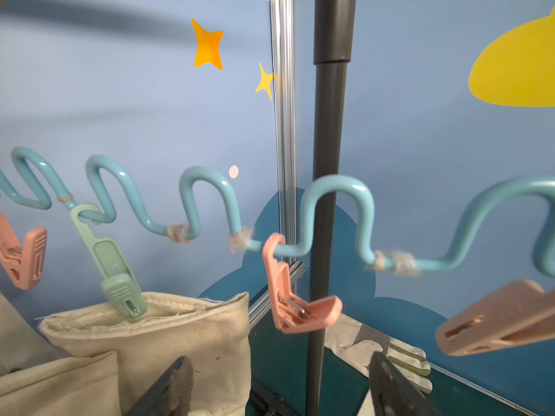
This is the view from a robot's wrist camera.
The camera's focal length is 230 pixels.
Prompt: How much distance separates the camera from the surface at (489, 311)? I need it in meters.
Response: ~0.090 m

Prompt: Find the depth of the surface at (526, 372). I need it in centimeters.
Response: ~43.1 cm

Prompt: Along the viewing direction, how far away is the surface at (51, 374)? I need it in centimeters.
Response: ~14.5 cm

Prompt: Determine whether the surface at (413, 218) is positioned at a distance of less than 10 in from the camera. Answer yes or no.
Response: no

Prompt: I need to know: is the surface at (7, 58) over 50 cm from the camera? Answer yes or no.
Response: no

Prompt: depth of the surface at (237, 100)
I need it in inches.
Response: ~17.3 in

